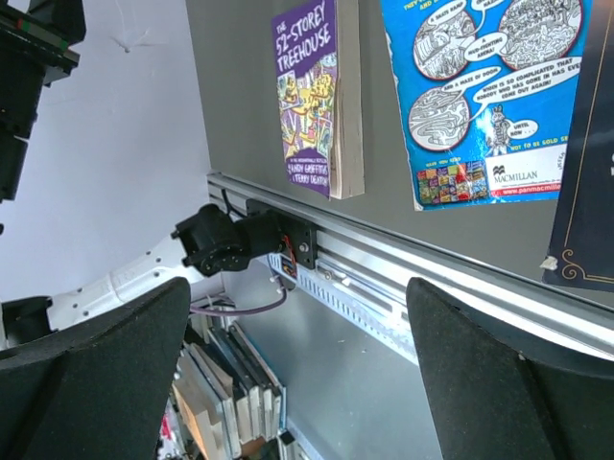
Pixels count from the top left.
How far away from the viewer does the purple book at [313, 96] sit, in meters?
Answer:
0.405 m from the camera.
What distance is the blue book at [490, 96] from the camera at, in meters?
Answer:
I'd say 0.247 m.
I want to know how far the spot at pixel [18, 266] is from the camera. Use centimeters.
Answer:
About 67.3 cm from the camera.
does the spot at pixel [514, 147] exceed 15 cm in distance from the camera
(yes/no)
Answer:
yes
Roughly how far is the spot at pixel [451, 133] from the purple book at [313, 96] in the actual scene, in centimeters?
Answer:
18.1 cm
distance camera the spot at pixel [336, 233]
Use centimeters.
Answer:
47.4 cm from the camera.
